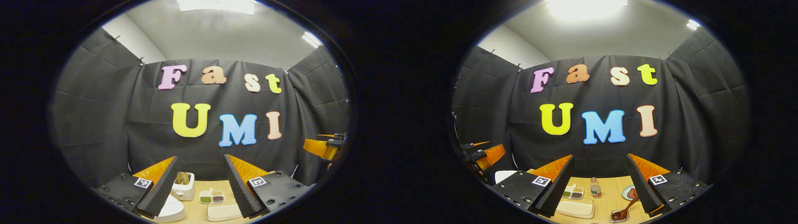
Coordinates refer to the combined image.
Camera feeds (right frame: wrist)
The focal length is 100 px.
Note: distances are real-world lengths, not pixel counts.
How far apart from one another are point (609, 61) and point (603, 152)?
1.02m

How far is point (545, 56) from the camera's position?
181.6cm

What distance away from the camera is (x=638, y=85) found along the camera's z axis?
86.9 cm

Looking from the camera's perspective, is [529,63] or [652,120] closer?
[652,120]

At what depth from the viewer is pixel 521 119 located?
30.39 inches

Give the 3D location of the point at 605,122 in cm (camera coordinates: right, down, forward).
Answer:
(5.4, 7.9, 80.4)

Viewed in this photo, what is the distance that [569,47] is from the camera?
1.69 metres

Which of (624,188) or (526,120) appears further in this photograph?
(526,120)

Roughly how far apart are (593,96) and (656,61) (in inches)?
37.57

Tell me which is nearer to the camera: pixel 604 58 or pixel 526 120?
pixel 526 120

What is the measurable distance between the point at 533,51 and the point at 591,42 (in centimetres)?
134.1

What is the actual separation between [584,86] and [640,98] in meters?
0.52

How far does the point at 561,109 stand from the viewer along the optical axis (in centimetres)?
82.3

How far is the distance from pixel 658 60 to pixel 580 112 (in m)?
1.21

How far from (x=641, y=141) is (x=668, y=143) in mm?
279

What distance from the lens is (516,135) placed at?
747 mm

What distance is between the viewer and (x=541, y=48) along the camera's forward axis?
4.968 feet

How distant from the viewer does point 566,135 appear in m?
0.79

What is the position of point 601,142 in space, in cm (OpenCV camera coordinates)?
(2.4, 26.2, 77.7)

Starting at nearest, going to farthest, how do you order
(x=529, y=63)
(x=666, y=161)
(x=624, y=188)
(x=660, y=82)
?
(x=624, y=188) < (x=666, y=161) < (x=660, y=82) < (x=529, y=63)

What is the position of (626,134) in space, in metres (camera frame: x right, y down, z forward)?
(0.227, 0.191, 0.785)

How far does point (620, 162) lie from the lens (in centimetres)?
74.5

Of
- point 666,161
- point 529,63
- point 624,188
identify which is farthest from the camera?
point 529,63
